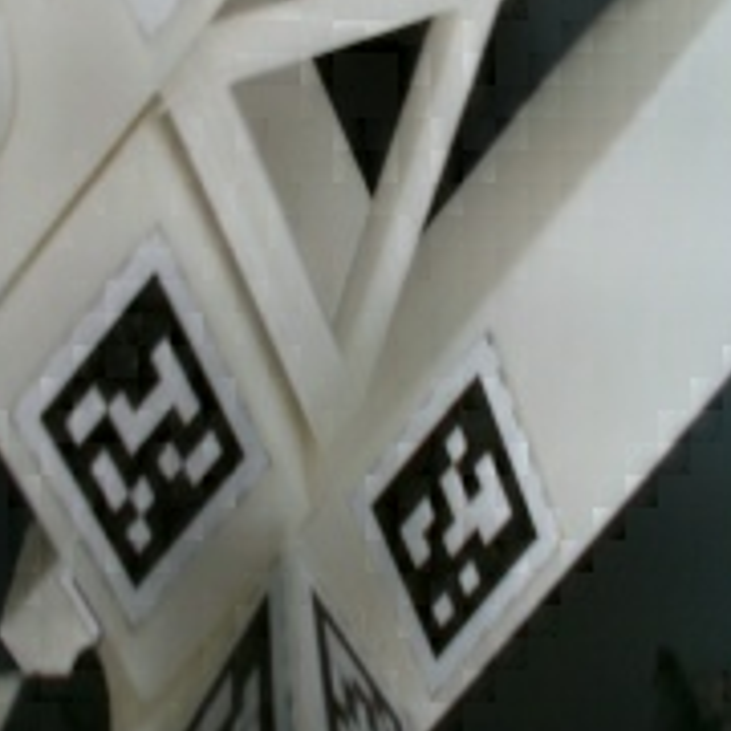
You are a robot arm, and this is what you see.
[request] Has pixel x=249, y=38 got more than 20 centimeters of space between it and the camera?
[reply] nope
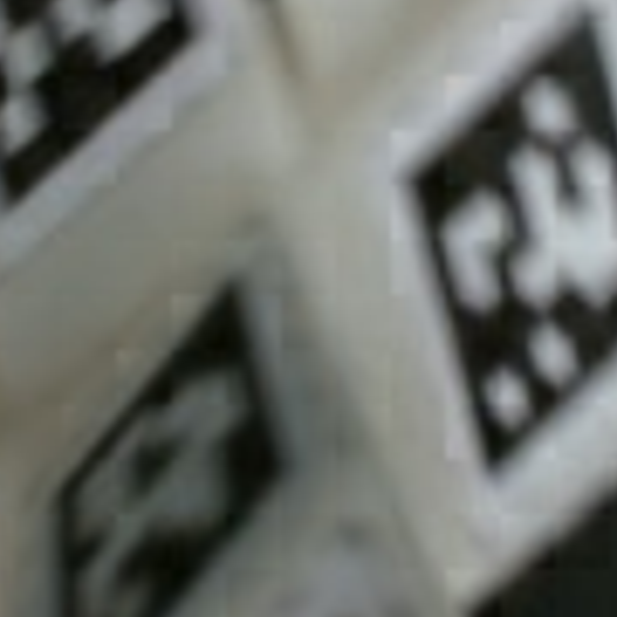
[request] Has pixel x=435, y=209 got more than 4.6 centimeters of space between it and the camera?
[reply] yep
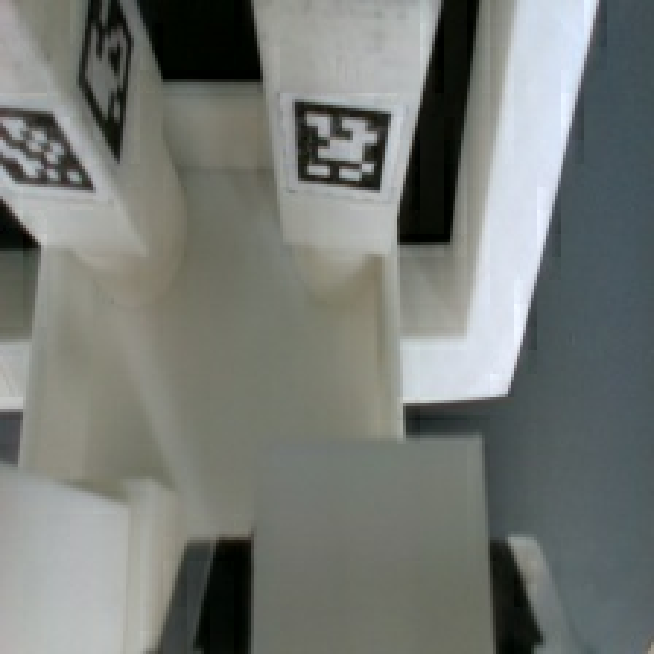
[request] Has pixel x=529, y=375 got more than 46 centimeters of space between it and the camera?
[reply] nope
